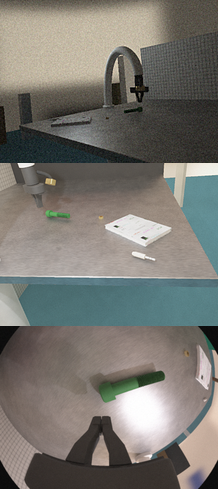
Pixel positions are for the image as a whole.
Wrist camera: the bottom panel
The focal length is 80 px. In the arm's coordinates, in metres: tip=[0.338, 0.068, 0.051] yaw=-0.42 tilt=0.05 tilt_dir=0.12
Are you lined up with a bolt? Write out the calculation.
Bolt: at (128, 385)
Going straight down, the gripper lands at: (103, 404)
Offset right in the picture ≈ 0.042 m
Offset up in the picture ≈ 0.043 m
Picture right, in the arm's axes = (cos(yaw), sin(yaw)) = (cos(-0.42), sin(-0.42)) = (0.913, -0.408)
Picture up, in the arm's axes = (-sin(yaw), cos(yaw)) = (0.408, 0.913)
Move = offset right * picture right + offset up * picture up = 0.042 * (0.913, -0.408) + 0.043 * (0.408, 0.913) = (0.056, 0.022) m
Target = tip + move = (0.338, 0.068) + (0.056, 0.022) = (0.394, 0.090) m
Length of the move = sqrt(0.056^2 + 0.022^2) = 0.060 m
Lined up (within 0.02 m)? 0.060 >= 0.02, so no
